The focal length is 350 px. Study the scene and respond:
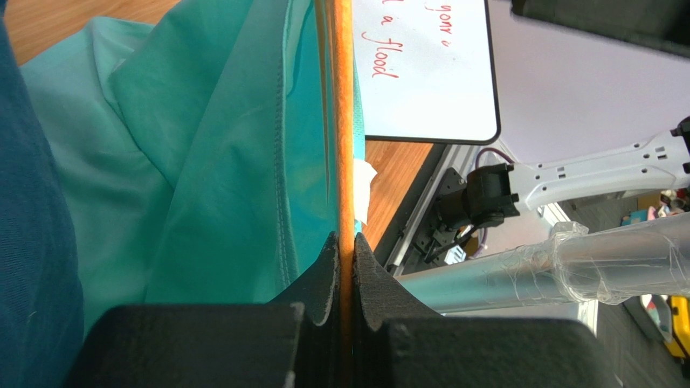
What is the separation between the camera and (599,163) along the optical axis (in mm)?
445

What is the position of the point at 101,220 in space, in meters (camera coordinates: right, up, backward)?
(-0.240, -0.022, -0.334)

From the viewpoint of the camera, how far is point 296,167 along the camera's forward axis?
19.0 centimetres

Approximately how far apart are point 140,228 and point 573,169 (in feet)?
1.726

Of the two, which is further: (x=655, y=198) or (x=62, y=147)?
(x=655, y=198)

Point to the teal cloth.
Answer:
[211, 161]

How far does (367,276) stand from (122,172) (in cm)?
35.8

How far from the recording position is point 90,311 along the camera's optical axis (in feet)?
1.005

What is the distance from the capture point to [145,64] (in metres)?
0.363

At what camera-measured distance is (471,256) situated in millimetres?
643

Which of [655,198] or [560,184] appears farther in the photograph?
[655,198]

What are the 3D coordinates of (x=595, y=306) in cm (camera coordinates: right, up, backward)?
(61.7, -27.4, -86.7)

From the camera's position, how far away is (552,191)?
1.566 feet

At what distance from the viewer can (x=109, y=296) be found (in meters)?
0.319

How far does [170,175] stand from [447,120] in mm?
336

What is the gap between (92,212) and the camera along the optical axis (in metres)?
0.333

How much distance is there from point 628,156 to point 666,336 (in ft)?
11.225

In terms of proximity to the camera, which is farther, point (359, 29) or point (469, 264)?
point (359, 29)
